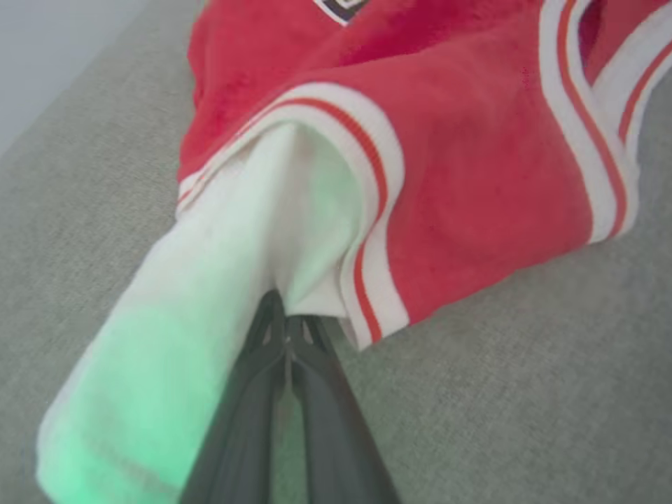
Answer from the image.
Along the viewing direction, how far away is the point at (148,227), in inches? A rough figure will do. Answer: About 6 inches.
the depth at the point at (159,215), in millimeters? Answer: About 155 millimeters.
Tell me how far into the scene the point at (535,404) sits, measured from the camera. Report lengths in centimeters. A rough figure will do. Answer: About 12 centimeters.
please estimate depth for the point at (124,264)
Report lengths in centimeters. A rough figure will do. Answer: About 15 centimeters.
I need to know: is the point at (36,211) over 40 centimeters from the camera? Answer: No.
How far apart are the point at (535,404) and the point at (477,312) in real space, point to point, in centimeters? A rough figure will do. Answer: About 3 centimeters.
